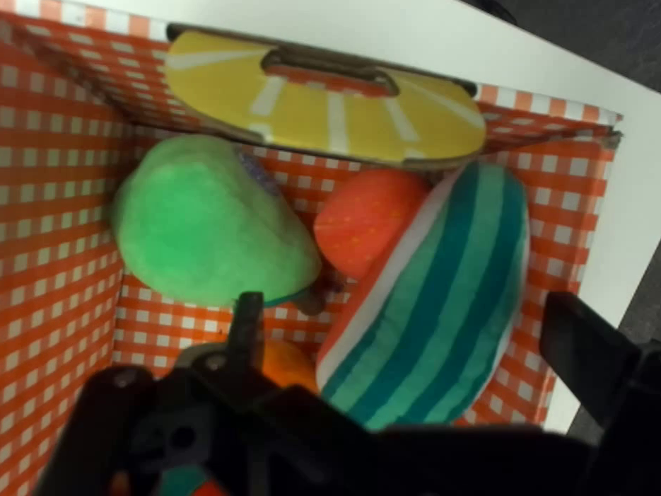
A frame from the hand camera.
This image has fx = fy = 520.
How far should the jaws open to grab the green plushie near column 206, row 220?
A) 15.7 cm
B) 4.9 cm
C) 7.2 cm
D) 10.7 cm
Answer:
C
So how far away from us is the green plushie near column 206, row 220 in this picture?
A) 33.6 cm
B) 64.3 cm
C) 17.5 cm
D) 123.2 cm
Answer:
C
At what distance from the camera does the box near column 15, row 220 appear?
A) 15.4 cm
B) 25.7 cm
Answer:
A
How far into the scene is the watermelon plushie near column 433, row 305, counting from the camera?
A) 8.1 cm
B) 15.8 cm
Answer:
B
